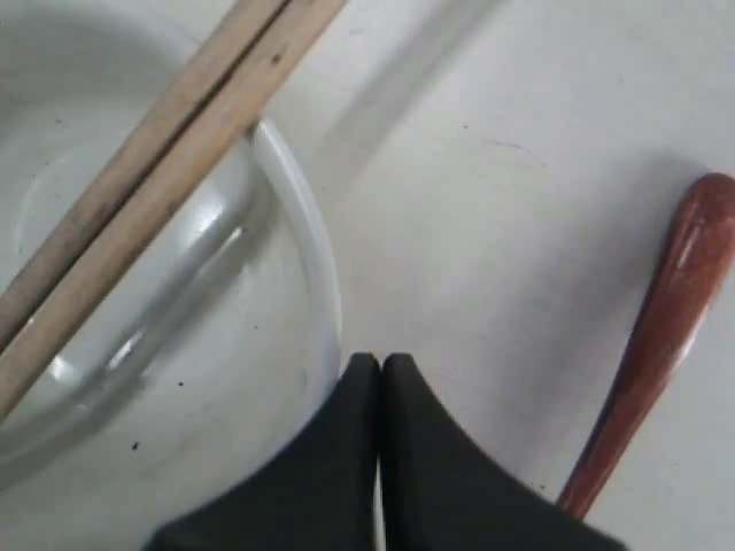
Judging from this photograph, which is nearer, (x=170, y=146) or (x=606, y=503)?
(x=170, y=146)

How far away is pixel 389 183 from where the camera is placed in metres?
0.151

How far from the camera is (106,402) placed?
164mm

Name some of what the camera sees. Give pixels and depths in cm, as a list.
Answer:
- spoon (660, 333): 14.4 cm

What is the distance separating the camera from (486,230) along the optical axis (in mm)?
151

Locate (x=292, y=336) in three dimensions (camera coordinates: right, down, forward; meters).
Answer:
(-0.020, 0.023, 0.154)

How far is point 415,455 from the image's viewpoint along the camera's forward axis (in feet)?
0.254

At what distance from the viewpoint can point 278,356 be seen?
0.509ft

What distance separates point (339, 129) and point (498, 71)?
0.043m

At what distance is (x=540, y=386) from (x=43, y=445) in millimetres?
140

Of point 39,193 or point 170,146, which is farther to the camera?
point 39,193

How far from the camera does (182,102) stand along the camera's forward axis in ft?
0.380

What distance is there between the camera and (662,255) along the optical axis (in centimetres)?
14.7

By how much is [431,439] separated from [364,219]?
0.081m

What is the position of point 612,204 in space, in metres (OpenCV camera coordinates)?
(0.063, -0.012, 0.147)

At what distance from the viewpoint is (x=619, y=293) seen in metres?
0.151

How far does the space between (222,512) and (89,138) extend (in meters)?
0.124
